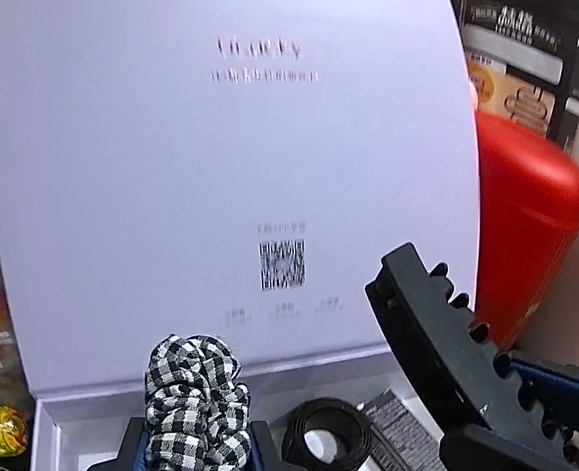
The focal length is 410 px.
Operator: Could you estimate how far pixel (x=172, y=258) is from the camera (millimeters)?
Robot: 150 mm
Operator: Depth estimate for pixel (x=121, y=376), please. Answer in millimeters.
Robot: 148 mm
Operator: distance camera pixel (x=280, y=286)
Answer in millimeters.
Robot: 166 mm
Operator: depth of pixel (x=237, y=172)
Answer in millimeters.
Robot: 155 mm
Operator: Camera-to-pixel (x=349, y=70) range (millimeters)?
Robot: 168 mm
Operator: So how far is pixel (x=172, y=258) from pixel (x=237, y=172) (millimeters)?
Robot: 42 mm
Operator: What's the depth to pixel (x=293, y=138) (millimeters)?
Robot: 162 mm
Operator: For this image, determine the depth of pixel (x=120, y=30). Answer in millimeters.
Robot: 137 mm
